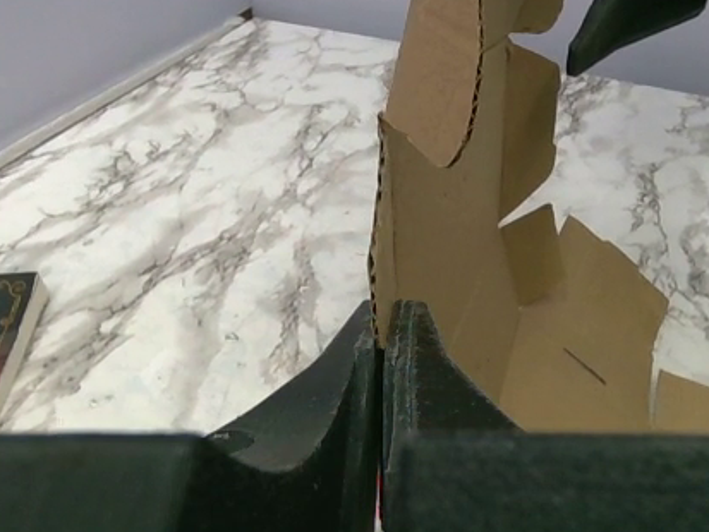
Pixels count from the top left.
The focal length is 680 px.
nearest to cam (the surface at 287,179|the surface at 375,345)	The surface at 375,345
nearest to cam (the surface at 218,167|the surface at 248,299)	The surface at 248,299
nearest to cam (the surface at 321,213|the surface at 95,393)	The surface at 95,393
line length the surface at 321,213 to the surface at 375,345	15.8 inches
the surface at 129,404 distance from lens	15.2 inches
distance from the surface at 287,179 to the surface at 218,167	2.5 inches
